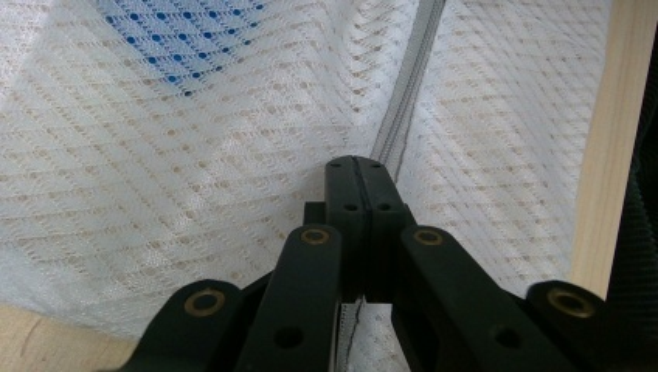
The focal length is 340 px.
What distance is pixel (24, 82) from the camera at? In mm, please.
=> 95
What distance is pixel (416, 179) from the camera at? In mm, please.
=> 116
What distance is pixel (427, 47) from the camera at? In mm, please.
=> 123
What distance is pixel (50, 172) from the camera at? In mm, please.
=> 94
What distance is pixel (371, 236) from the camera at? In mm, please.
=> 71
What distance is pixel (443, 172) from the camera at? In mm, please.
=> 119
